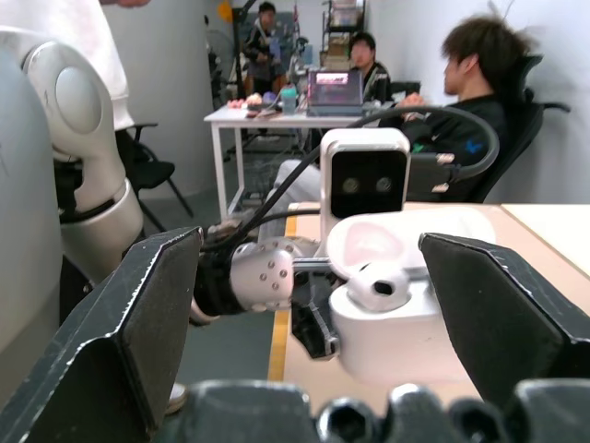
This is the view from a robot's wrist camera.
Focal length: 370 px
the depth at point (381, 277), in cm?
Roughly 13.5 cm.
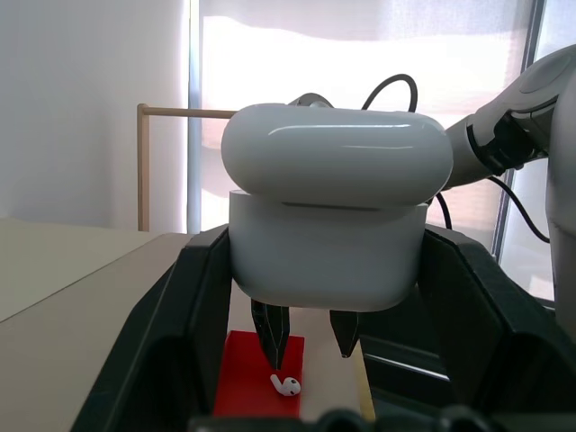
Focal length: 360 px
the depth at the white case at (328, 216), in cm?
Roughly 8.5 cm.
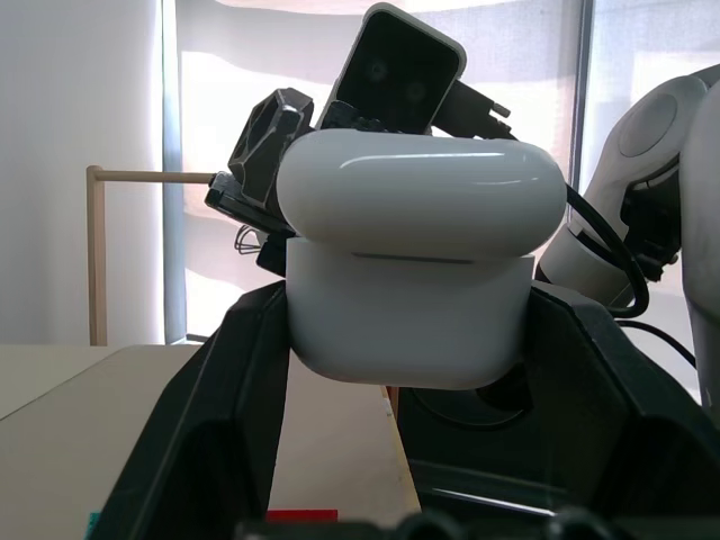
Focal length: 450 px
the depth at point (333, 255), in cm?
Roughly 8.5 cm.
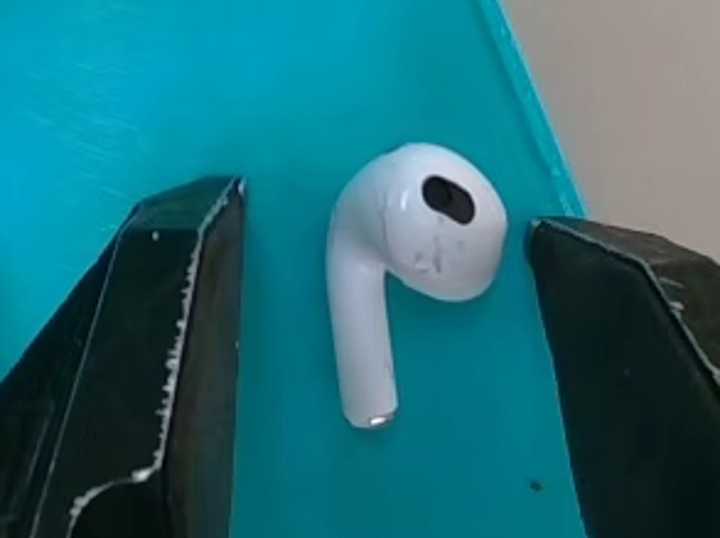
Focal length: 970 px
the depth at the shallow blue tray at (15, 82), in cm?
Roughly 11.0 cm.
